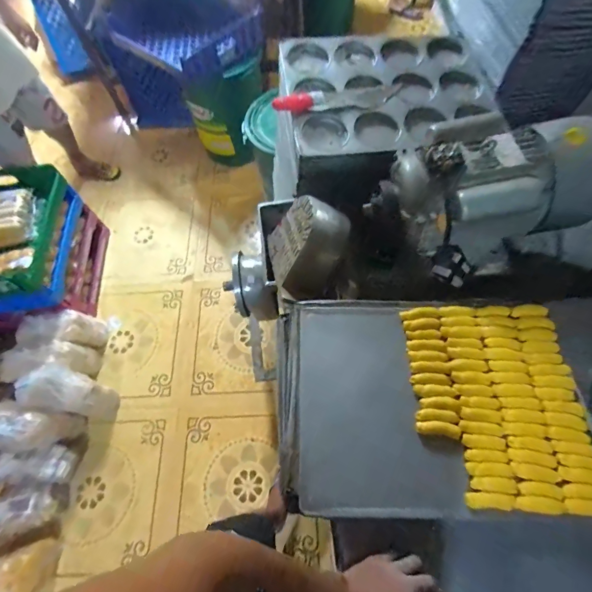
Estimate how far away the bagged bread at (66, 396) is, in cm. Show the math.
Opposite edges: (14, 383), (119, 404)
Actual span ≈ 38.8 cm
Span in the image = √((119 − 14)² + (404 − 383)²) = 107 px
Focal length ≈ 350 px
Depth = focal length × actual span / span in the image = 350 × 38.8 / 107 = 126.9 cm
